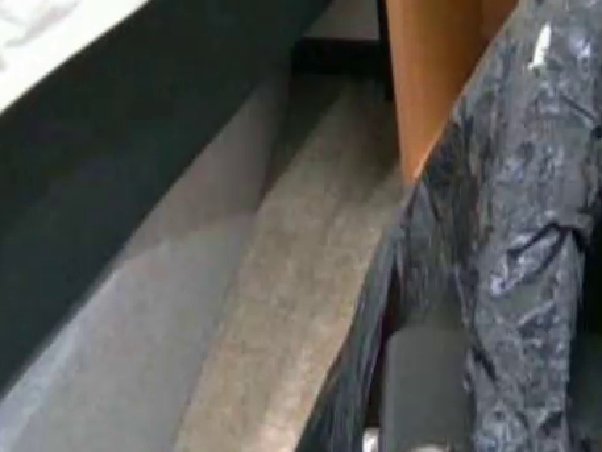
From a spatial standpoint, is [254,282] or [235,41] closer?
[235,41]

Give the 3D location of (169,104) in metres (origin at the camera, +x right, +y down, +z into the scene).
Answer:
(-0.094, -0.066, 0.518)

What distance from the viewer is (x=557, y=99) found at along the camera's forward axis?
0.330ft

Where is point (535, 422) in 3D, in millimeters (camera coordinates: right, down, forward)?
(34, 21, 87)

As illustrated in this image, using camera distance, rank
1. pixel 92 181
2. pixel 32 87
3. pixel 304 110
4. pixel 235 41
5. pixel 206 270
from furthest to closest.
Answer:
pixel 304 110 > pixel 206 270 > pixel 235 41 > pixel 92 181 > pixel 32 87

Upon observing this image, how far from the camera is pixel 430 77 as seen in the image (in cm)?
73.1

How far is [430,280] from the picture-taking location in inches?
5.26

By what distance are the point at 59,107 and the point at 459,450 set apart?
0.37m

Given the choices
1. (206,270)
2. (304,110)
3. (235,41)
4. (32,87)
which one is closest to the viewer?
(32,87)

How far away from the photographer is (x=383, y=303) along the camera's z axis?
0.15 m

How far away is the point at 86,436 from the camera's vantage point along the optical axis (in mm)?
479

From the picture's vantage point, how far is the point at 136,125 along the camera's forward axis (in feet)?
1.59

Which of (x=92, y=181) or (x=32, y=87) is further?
(x=92, y=181)

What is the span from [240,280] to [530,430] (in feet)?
2.28

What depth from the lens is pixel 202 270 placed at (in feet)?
2.21

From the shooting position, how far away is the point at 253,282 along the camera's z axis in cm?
76.5

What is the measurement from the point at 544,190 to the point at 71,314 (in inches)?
16.49

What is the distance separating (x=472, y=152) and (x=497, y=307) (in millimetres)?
37

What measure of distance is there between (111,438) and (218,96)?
228 millimetres

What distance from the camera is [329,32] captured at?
110.6cm

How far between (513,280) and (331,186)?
2.575 ft

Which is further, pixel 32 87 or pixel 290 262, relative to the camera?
pixel 290 262

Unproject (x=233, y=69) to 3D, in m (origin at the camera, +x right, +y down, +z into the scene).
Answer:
(-0.054, -0.101, 0.597)
